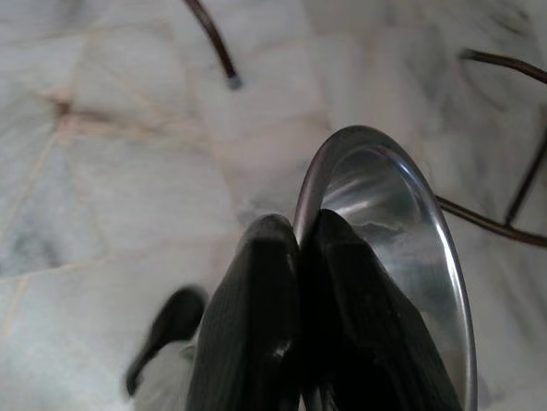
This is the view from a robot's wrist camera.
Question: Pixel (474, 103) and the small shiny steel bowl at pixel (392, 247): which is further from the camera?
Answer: pixel (474, 103)

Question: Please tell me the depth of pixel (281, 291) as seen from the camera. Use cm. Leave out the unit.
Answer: 6.3

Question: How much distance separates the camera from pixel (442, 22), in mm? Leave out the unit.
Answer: 915

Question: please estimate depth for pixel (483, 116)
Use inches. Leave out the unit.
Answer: 36.3

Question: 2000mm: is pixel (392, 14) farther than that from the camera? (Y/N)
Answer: N

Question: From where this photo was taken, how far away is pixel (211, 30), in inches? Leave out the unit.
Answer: 25.8

